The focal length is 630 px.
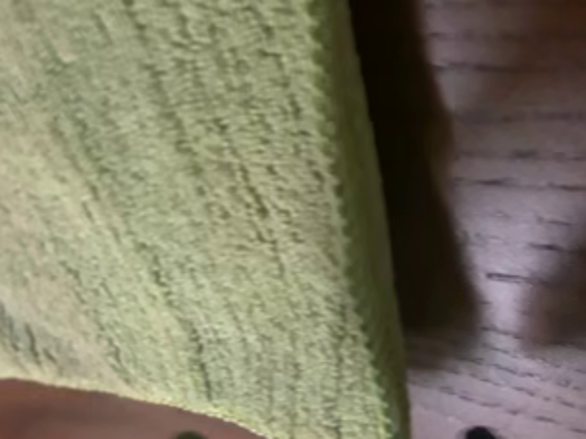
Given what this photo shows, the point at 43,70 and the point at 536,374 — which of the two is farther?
the point at 43,70

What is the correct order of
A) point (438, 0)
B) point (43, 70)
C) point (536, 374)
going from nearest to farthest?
1. point (438, 0)
2. point (536, 374)
3. point (43, 70)

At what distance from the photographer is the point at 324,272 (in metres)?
0.105

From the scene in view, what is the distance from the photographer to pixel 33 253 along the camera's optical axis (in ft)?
0.509

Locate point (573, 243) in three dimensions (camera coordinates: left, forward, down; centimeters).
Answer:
(-3.9, 8.5, 0.3)

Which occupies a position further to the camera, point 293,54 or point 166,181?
point 166,181

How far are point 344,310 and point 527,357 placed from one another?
0.101ft

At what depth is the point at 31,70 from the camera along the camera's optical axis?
0.122 meters

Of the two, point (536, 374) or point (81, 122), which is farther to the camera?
point (81, 122)

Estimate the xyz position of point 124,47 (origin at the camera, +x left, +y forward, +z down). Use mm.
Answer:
(28, 107, -29)

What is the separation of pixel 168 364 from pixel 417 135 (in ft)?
0.290

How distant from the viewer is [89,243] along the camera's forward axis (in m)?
0.141

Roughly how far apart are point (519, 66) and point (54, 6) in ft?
0.260

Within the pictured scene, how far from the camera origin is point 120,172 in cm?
12.3

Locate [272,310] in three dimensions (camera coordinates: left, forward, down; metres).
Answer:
(0.004, 0.119, 0.018)

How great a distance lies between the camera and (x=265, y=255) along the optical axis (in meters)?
0.113

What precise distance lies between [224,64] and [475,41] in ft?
0.127

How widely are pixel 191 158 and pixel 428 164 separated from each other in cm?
4.2

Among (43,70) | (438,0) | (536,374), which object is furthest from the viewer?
(43,70)

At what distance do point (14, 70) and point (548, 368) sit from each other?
4.40 inches

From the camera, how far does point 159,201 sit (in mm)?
121

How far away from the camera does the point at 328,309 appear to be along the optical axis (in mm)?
108

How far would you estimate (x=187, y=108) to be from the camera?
0.346 feet
